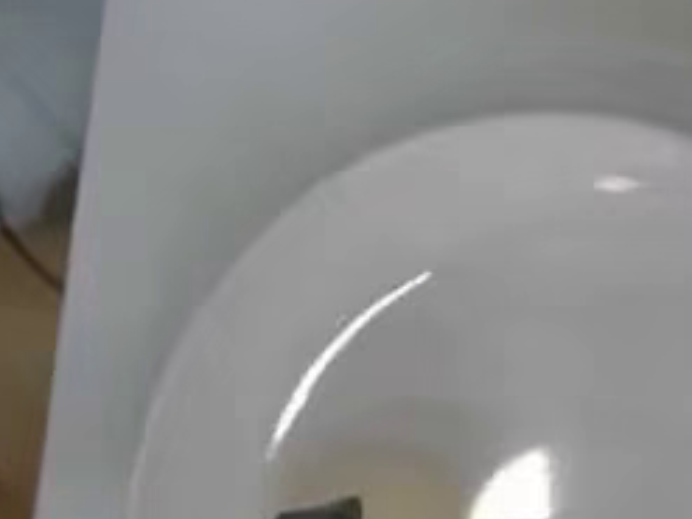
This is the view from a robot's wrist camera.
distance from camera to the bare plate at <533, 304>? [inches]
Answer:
The camera is 13.8 inches from the bare plate at <533, 304>.
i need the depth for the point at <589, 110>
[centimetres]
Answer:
Maybe 35.7 centimetres.
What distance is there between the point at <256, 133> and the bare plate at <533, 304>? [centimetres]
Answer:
Straight line: 12.4 centimetres.
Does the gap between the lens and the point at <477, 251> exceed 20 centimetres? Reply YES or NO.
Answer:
YES
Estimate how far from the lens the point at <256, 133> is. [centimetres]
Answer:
I'd estimate 36.8 centimetres.
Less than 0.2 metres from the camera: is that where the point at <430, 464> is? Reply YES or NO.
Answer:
NO
